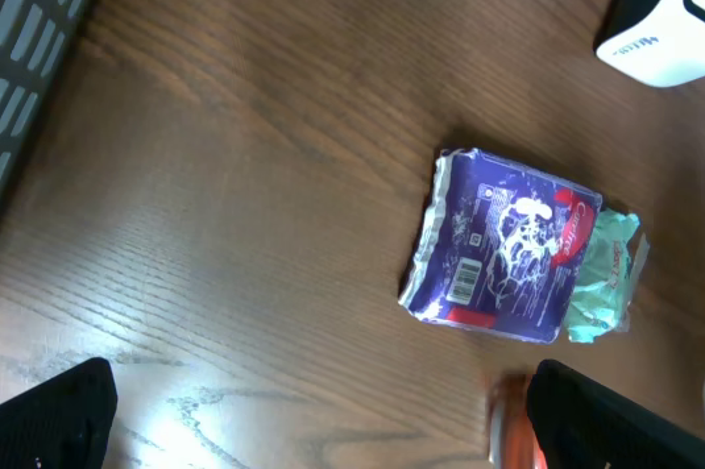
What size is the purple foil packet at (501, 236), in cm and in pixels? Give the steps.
Real span ≈ 12.2 cm
Edge pixels: (471, 328), (524, 167)
Span in the image = √((524 - 471)² + (328 - 167)²) = 169 px
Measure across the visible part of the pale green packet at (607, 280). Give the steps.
Real span ≈ 11.4 cm
Edge pixels: (589, 342), (627, 215)
Span in the image = √((627 - 589)² + (342 - 215)²) = 133 px
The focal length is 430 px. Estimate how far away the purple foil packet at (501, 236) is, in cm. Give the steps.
Distance = focal length · real span / span in the image = 430 · 12.2 / 169 = 31.0 cm
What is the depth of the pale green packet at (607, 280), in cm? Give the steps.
Distance = focal length · real span / span in the image = 430 · 11.4 / 133 = 36.9 cm
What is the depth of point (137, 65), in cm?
29.0
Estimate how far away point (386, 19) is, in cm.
32.4
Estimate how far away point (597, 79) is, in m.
0.372
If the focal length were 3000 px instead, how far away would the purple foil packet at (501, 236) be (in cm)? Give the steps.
Distance = focal length · real span / span in the image = 3000 · 12.2 / 169 = 216.6 cm
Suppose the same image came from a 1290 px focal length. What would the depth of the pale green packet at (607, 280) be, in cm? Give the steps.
Distance = focal length · real span / span in the image = 1290 · 11.4 / 133 = 110.6 cm
